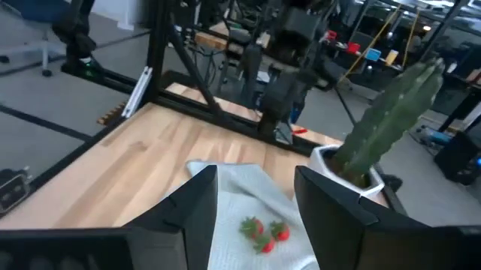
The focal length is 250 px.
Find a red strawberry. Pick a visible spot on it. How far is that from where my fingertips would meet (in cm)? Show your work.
Where the fingertips would meet: at (262, 175), depth: about 10.9 cm
Red strawberry: at (251, 225), depth: about 43.6 cm
Ahead = object depth - fingertip depth = 43.6 - 10.9 = 32.7 cm
Right of the fingertips: about 1.2 cm
Down from the fingertips: about 14.6 cm
Distance = sqrt(ahead^2 + right^2 + down^2) = sqrt(32.7^2 + 1.2^2 + 14.6^2) = 35.8 cm
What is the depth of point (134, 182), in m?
0.467
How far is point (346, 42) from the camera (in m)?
4.001
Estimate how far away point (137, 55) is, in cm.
319.6
